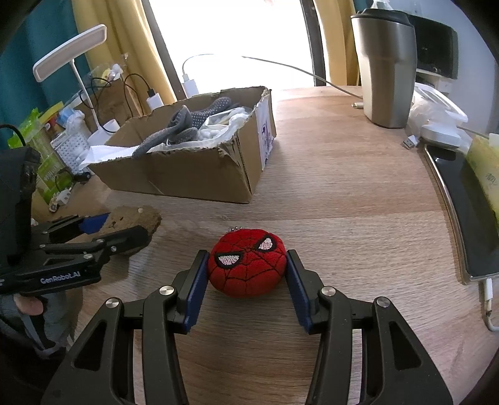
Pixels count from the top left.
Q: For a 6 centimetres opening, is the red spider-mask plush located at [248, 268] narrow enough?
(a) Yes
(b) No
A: (a)
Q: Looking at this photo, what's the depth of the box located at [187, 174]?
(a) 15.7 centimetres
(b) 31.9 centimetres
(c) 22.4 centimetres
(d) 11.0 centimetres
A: (a)
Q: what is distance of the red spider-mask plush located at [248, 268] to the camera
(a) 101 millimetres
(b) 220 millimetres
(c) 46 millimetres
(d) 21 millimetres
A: (a)
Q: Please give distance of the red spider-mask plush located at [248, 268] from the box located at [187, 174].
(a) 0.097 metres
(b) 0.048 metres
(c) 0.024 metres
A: (a)
